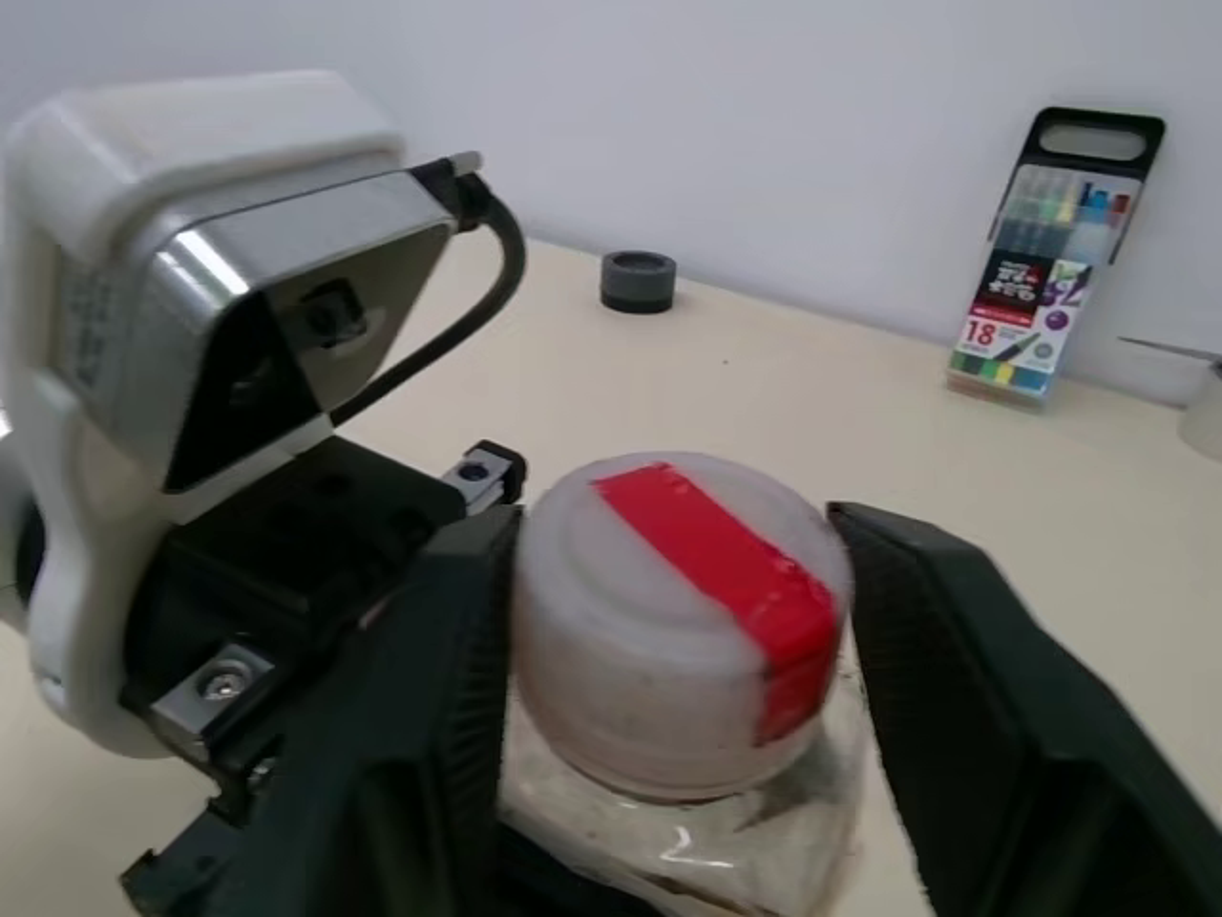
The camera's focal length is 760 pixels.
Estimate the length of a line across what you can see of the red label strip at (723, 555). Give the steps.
Real span ≈ 3.5 cm
Opposite edges: (664, 462), (819, 706)
Span in pixels = √((819 − 664)² + (706 − 462)²) = 289 px
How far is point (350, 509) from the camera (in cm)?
13.6
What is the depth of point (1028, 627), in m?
0.07
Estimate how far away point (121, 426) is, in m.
0.10
